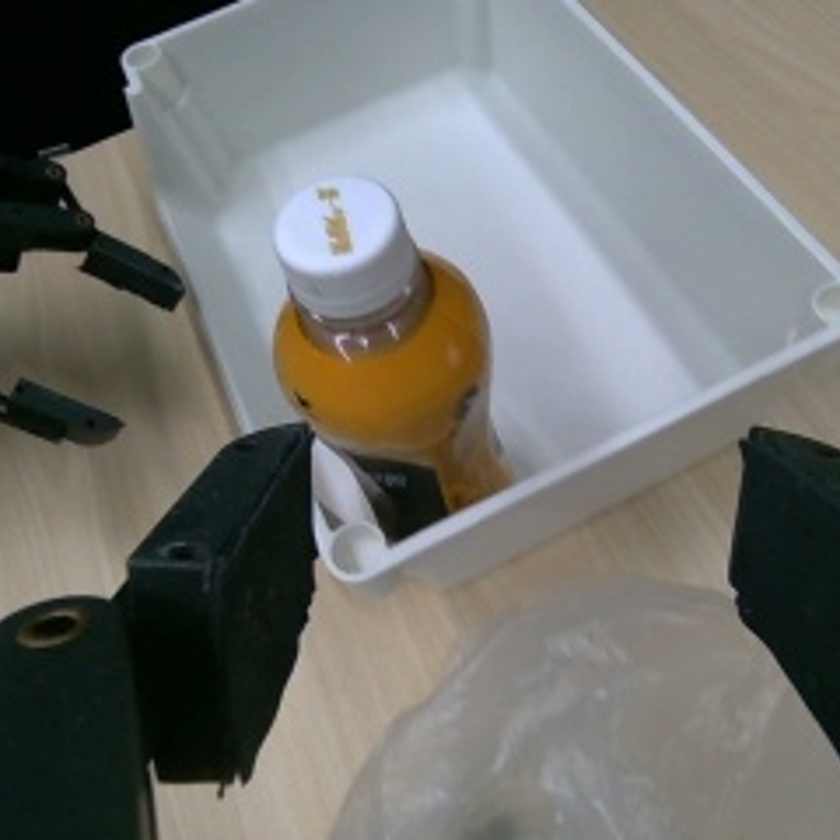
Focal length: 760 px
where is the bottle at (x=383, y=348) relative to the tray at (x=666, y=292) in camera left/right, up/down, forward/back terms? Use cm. 11.5 cm to the left, 4.1 cm down, 16.1 cm back
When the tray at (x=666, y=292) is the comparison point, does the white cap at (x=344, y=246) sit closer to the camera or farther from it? Closer
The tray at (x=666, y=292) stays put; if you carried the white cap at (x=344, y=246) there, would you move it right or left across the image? Right
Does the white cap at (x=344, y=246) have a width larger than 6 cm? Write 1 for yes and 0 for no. 0
